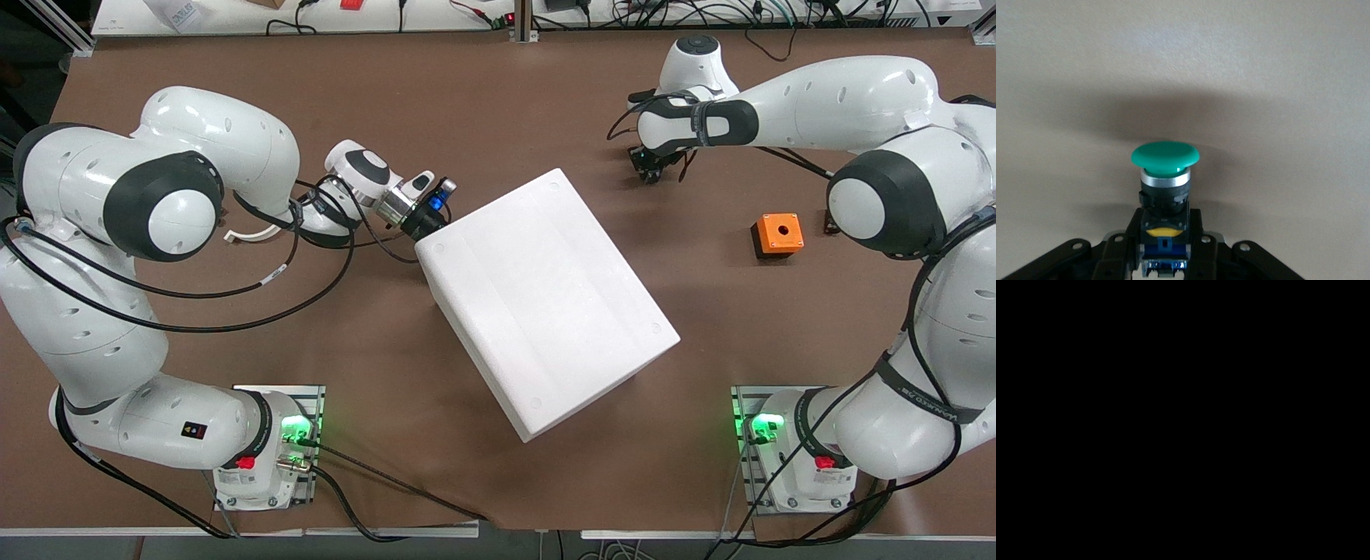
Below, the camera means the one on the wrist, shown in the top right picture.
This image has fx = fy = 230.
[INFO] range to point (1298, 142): 14.6 centimeters
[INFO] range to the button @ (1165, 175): 12.3 centimeters
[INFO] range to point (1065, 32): 13.1 centimeters
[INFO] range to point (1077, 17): 12.8 centimeters
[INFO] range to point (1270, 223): 16.1 centimeters
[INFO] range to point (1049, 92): 13.9 centimeters
